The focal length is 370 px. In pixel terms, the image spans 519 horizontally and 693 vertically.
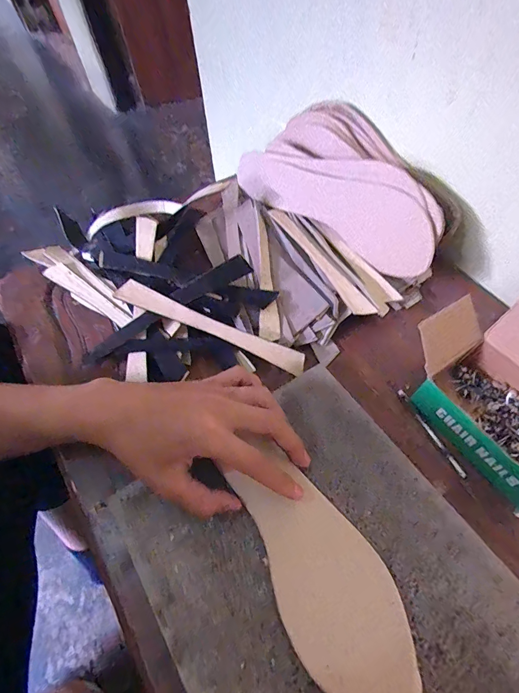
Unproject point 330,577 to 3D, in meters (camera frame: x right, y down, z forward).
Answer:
(0.049, 0.160, 0.258)

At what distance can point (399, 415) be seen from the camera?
34.0 cm

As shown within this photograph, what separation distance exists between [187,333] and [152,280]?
66 mm

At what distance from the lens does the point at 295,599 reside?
25.3 centimetres

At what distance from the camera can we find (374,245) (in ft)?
1.307

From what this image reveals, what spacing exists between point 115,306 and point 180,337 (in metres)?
0.081

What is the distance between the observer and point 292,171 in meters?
0.436

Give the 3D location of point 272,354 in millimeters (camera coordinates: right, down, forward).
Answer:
(13, 8, 354)

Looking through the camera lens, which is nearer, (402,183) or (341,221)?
(402,183)

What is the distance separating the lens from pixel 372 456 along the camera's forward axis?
0.302 metres

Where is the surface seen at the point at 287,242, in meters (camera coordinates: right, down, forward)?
(0.032, -0.118, 0.422)

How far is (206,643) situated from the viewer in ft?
0.793

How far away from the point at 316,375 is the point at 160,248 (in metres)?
0.221

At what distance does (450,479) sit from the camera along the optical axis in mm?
307

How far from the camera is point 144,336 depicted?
35.9 centimetres

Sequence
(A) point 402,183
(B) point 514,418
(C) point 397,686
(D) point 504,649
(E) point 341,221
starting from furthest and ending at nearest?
(E) point 341,221, (A) point 402,183, (B) point 514,418, (D) point 504,649, (C) point 397,686

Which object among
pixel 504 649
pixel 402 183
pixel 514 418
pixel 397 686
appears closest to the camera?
pixel 397 686

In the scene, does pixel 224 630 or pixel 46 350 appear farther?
pixel 46 350

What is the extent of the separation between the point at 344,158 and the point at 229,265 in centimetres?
18.1

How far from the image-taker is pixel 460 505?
0.297 meters

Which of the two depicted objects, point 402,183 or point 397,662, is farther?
point 402,183

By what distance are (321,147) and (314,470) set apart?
0.346 meters

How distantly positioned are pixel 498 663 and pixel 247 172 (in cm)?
50.6
